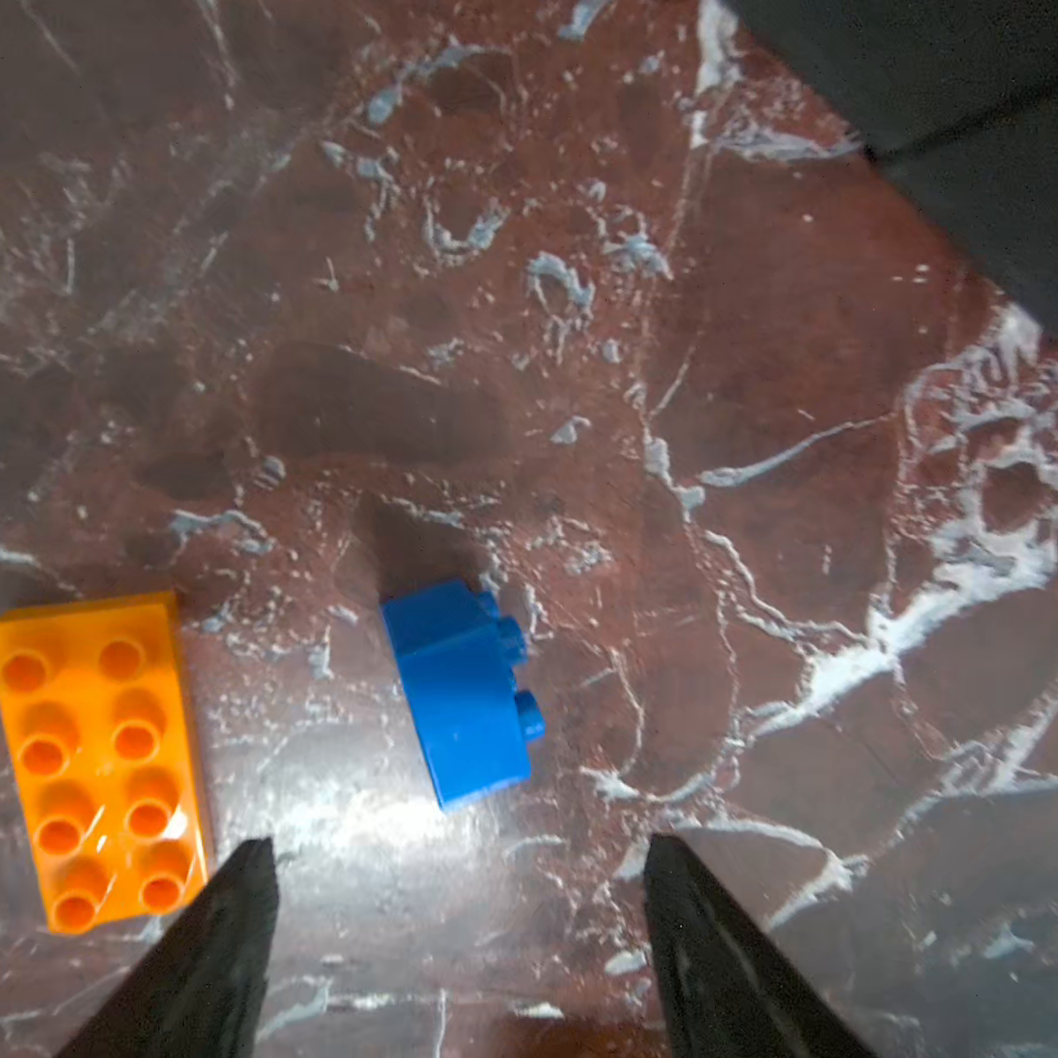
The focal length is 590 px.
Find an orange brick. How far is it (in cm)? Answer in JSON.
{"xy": [86, 663], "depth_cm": 11.4}
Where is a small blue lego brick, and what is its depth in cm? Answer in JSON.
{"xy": [457, 644], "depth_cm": 10.9}
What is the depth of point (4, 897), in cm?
12.9
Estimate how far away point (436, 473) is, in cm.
13.4
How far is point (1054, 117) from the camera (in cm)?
10.9
